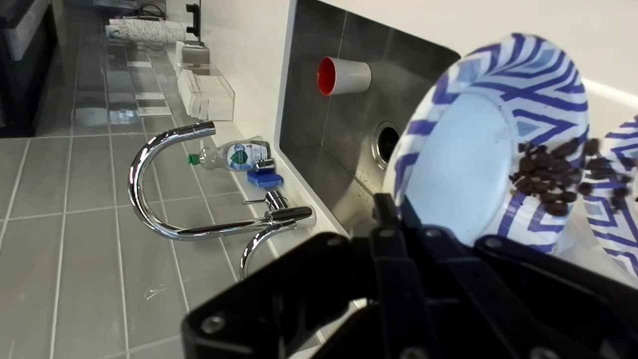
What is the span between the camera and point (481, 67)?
0.14 meters

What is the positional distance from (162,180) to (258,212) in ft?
0.97

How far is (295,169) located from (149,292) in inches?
17.74

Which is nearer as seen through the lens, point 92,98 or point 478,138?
point 478,138

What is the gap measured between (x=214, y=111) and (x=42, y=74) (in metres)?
0.65

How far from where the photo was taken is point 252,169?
1.04 meters

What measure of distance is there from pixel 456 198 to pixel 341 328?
0.14 meters

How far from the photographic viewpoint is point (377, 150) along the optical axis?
3.008 feet

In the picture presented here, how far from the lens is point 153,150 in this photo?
701 mm

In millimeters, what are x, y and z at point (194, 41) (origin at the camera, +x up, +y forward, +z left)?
(639, 1672, 581)

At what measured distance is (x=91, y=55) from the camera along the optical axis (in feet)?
5.67

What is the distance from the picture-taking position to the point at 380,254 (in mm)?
111

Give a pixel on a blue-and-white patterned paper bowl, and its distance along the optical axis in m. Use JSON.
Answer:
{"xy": [463, 160], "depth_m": 0.202}

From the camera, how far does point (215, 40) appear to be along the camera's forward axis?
1474 mm

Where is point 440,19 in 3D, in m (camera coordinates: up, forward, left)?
(0.212, 0.482, -0.157)

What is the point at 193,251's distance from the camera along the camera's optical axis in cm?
80.2

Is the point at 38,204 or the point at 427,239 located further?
the point at 38,204

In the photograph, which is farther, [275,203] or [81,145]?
[81,145]
